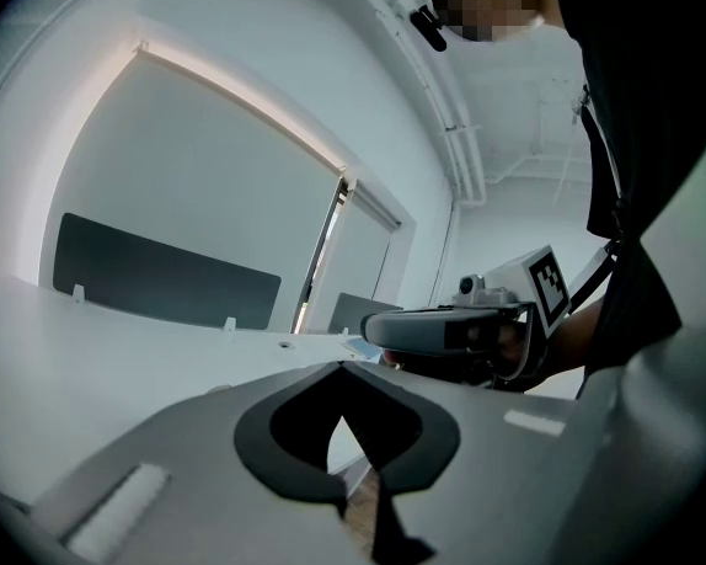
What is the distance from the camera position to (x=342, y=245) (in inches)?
50.45

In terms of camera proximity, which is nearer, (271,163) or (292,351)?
(292,351)

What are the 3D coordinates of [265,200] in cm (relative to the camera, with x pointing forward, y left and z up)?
(77.8, 41.5, 39.1)

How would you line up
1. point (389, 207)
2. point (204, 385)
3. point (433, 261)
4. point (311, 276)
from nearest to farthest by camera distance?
1. point (204, 385)
2. point (311, 276)
3. point (389, 207)
4. point (433, 261)

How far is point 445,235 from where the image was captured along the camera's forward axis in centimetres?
249.1

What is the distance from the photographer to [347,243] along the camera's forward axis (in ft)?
4.319

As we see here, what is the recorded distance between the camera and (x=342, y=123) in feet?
2.716

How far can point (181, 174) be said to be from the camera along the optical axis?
1.585 feet

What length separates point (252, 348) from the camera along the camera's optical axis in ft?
1.855

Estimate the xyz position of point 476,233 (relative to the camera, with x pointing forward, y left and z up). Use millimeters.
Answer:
(2522, -1906, 738)

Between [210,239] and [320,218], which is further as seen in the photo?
[320,218]

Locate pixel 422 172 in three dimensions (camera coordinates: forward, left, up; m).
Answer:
(1.624, -0.702, 1.081)

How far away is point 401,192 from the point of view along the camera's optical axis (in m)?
1.385

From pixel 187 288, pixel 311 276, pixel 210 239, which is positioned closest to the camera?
pixel 187 288

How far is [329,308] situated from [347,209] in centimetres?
70.9

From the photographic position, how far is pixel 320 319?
1.261m

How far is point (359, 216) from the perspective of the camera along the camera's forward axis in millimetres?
1353

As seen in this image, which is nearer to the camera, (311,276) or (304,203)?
(304,203)

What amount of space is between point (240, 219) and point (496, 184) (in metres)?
3.586

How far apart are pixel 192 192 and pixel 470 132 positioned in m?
2.321

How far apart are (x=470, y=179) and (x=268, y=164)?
8.469 feet

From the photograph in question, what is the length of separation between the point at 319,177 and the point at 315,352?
929mm

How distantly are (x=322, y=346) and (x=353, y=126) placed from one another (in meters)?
1.222
